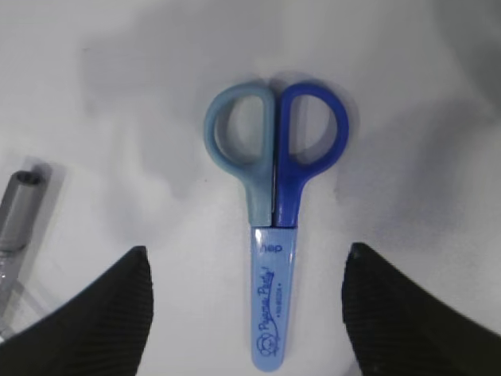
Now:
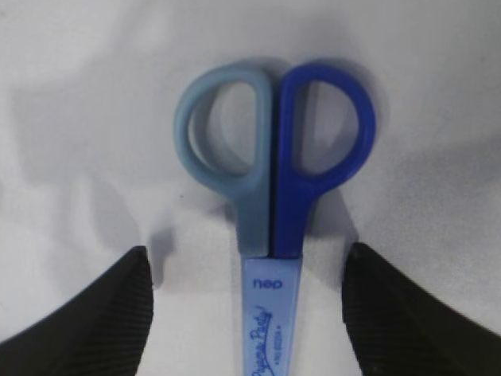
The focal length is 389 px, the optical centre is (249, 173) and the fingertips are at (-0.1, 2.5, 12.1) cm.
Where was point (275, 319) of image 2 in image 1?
[277, 278]
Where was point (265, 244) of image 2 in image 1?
[269, 217]
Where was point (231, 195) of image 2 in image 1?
[243, 178]
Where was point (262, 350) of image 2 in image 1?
[267, 304]
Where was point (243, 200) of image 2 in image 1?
[253, 181]
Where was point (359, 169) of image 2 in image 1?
[337, 159]
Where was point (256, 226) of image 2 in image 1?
[262, 202]
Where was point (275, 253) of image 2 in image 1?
[277, 224]
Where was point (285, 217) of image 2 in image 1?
[284, 195]
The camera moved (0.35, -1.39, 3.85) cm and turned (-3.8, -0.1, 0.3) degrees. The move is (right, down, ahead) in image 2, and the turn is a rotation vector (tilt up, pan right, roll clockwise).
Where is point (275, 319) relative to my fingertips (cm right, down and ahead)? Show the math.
Match in image 1: (277, 278)
Lens distortion: small
Corrected for the turn = (277, 278) rotated by (3.8, 0.1, -0.3) degrees = (278, 251)
Disparity in y = 251 - 319 = -68 px
Pixels from centre = 251 - 173 = 78 px
Depth = (focal length * move down - pixels from centre * move ahead) / disparity = (389 * (-1.39) - 78 * 3.85) / (-68) = (-540.71 - 300.3) / (-68) = -841.01 / (-68) = 12.4 cm
Right of the camera = (x - centre x) * depth / focal length = (275 - 249) * 12.4 / 389 = 0.8 cm
Down from the camera = (y - centre y) * depth / focal length = (319 - 173) * 12.4 / 389 = 4.7 cm
Offset = (right, down, depth) - fingertips = (0.8, 4.7, 12.4) - (-0.1, 2.5, 12.1) = (0.9, 2.2, 0.3) cm
Between the fingers? no
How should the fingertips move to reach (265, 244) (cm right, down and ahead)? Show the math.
Match in image 1: (269, 217)
Lens distortion: small
Corrected for the turn = (269, 217) rotated by (3.8, 0.1, -0.3) degrees = (270, 191)
Disparity in y = 191 - 244 = -53 px
Pixels from centre = 191 - 173 = 18 px
Depth = (focal length * move down - pixels from centre * move ahead) / disparity = (389 * (-1.39) - 18 * 3.85) / (-53) = (-540.71 - 69.3) / (-53) = -610.01 / (-53) = 11.5 cm
Right of the camera = (x - centre x) * depth / focal length = (265 - 249) * 11.5 / 389 = 0.5 cm
Down from the camera = (y - centre y) * depth / focal length = (244 - 173) * 11.5 / 389 = 2.1 cm
Offset = (right, down, depth) - fingertips = (0.5, 2.1, 11.5) - (-0.1, 2.5, 12.1) = (0.6, -0.4, -0.6) cm
Between the fingers? yes
